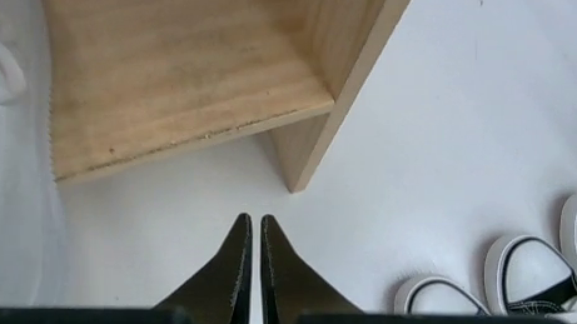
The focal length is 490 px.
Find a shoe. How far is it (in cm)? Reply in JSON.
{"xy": [423, 295], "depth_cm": 44.4}
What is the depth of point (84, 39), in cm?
30.2
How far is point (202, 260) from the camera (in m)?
0.475
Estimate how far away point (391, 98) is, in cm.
54.9
